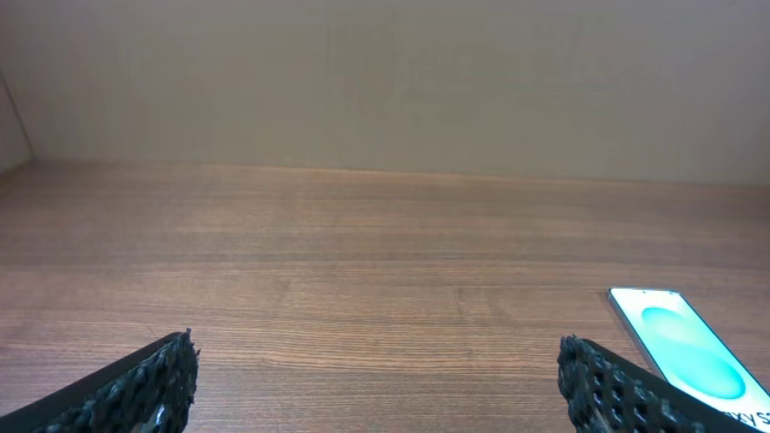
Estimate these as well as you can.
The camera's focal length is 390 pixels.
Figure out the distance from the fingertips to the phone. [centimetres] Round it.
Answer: 34 centimeters
